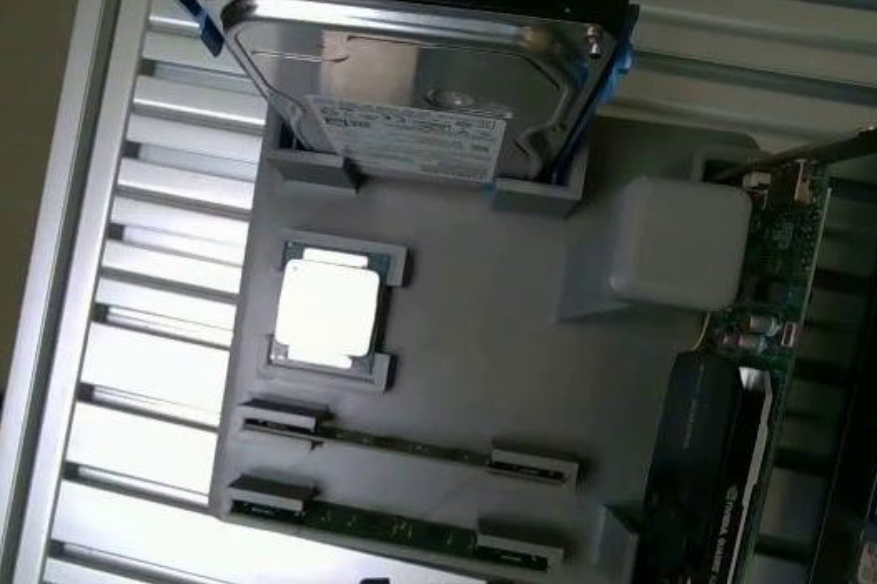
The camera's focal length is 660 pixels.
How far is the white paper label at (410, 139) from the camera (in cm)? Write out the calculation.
Actual size ≈ 6.2 cm
Edges: (323, 129), (498, 151)
Size in pixels = √((498 − 323)² + (151 − 129)²) = 176 px
Distance = focal length × actual size ÷ size in pixels = 660 × 6.2 ÷ 176 = 23.2 cm
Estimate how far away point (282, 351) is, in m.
0.29
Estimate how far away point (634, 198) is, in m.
0.15
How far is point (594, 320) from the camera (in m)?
0.29
